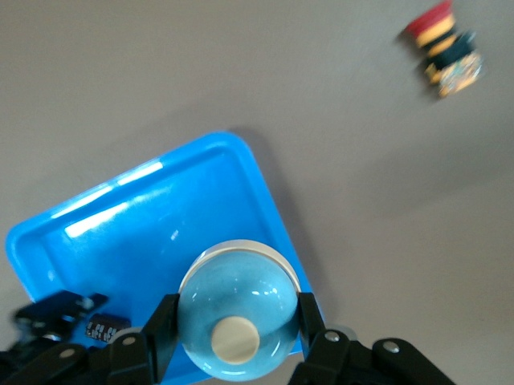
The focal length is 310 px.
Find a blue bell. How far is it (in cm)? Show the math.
Location: (236, 310)
Endpoints: (178, 308), (297, 312)
Span in pixels = √((297 − 178)² + (312 − 308)²) = 119 px
Actual span ≈ 5.4 cm
Depth = focal length × actual span / span in pixels = 310 × 5.4 / 119 = 14.1 cm
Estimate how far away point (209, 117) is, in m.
0.343
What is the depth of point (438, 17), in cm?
27.3
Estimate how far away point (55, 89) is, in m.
0.359
